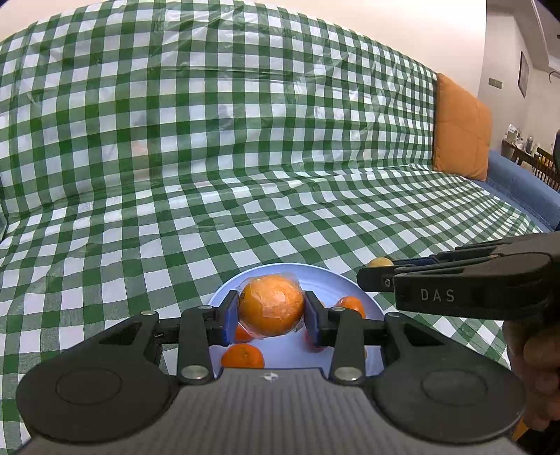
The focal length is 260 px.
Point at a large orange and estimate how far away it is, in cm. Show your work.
Pixel: (271, 302)
Endpoints: (269, 275), (272, 336)
Span in the image = sqrt((272 - 269)**2 + (336 - 275)**2) = 61 px
Physical span ~ 3.3 cm
Depth = focal length * physical span / span in the image = 260 * 3.3 / 61 = 14.1 cm
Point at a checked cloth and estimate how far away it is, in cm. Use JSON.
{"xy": [179, 146], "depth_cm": 47.8}
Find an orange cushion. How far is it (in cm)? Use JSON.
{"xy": [463, 120], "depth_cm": 81.3}
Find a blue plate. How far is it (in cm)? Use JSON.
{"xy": [286, 351], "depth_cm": 24.4}
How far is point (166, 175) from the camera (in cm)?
49.1
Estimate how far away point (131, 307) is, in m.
0.26
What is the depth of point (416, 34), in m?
0.69
